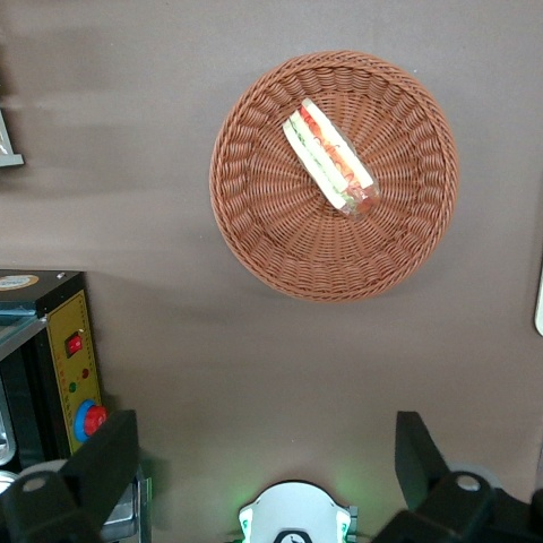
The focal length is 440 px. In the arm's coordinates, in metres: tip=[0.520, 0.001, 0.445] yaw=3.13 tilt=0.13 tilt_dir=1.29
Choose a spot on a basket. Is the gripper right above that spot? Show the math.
Basket: pixel (277, 226)
Going straight down, the gripper lands at: (303, 222)
Offset right in the image ≈ -0.034 m
Offset up in the image ≈ -0.006 m
Image right, in the arm's axes = (cos(yaw), sin(yaw)) = (cos(3.13), sin(3.13)) = (-1.000, 0.012)
Image up, in the arm's axes = (-sin(yaw), cos(yaw)) = (-0.012, -1.000)
Move = offset right × image right + offset up × image up = -0.034 × (-1.000, 0.012) + (-0.006) × (-0.012, -1.000) = (0.034, 0.006) m
Target = tip + move = (0.520, 0.001) + (0.034, 0.006) = (0.554, 0.007) m
Length of the move = √(0.034² + 0.006²) = 0.035 m
Lined up (within 0.02 m)? 0.035 ≥ 0.02, so no
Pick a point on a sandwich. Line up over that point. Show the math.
Sandwich: pixel (329, 158)
Going straight down, the gripper lands at: (303, 222)
Offset right in the image ≈ 0.031 m
Offset up in the image ≈ 0.082 m
Image right, in the arm's axes = (cos(yaw), sin(yaw)) = (cos(3.13), sin(3.13)) = (-1.000, 0.012)
Image up, in the arm's axes = (-sin(yaw), cos(yaw)) = (-0.012, -1.000)
Move = offset right × image right + offset up × image up = 0.031 × (-1.000, 0.012) + 0.082 × (-0.012, -1.000) = (-0.032, -0.082) m
Target = tip + move = (0.520, 0.001) + (-0.032, -0.082) = (0.488, -0.081) m
Length of the move = √((-0.032)² + (-0.082)²) = 0.088 m
Lined up before the move (within 0.02 m)? 0.088 ≥ 0.02, so no
